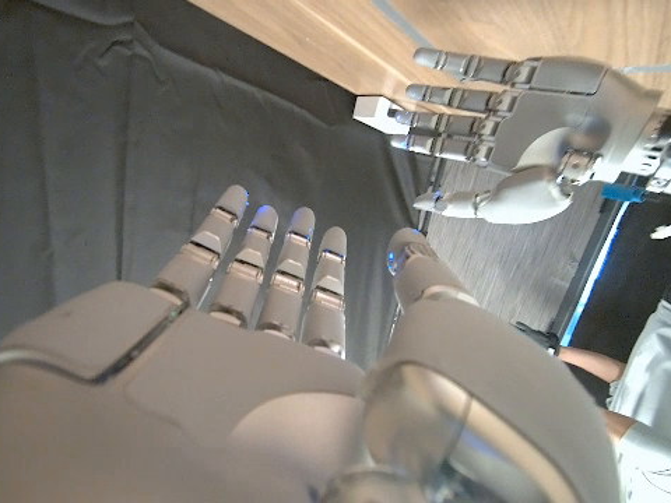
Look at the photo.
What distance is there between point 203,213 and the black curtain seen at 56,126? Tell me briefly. Estimated: 221 millimeters.
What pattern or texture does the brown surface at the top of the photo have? It has a light wood-grain pattern.
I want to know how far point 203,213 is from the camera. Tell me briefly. 524 millimeters or so.
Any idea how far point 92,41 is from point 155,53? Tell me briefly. Straight line: 76 millimeters.
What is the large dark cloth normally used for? It is normally used to cover something or block it from view.
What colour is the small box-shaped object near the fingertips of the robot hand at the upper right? White
